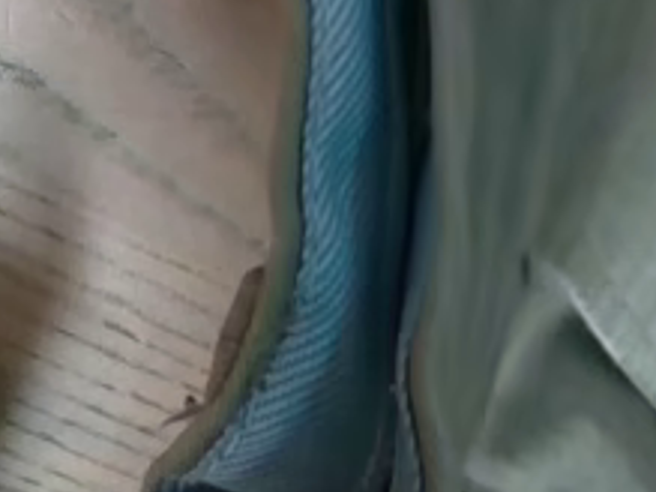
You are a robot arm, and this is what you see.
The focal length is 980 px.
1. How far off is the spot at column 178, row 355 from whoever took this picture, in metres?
0.202
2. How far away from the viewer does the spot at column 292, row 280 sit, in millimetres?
98
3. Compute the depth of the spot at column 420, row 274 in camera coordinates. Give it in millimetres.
104
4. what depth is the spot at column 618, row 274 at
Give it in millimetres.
202
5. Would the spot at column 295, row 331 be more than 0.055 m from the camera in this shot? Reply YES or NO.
YES.
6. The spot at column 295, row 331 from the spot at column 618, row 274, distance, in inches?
4.8
